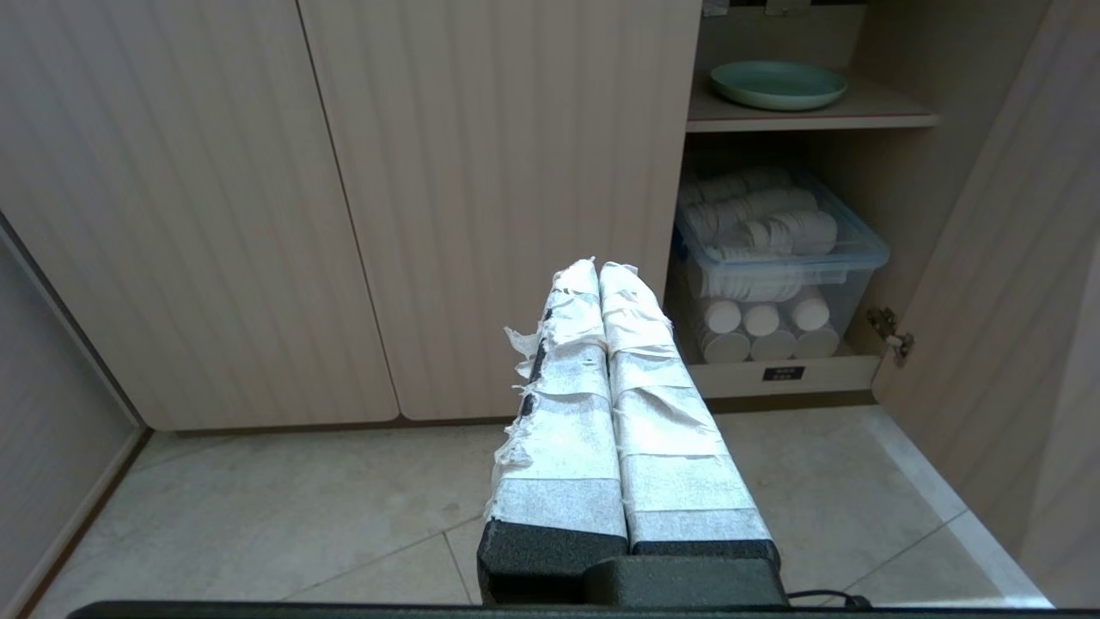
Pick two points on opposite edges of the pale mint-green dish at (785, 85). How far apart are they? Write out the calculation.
Physical size ≈ 20.2 cm
Endpoints: (714, 85), (846, 85)
Apparent size = 846 − 714 = 132 px
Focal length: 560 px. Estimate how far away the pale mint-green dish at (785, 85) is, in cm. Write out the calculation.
Distance from the camera = focal length × physical size ÷ apparent size = 560 × 20.2 ÷ 132 = 85.7 cm
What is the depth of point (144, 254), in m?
0.736
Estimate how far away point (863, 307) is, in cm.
99.8
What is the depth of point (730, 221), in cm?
100.6
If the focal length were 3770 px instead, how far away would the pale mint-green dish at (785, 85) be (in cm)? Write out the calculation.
Distance from the camera = focal length × physical size ÷ apparent size = 3770 × 20.2 ÷ 132 = 576.9 cm
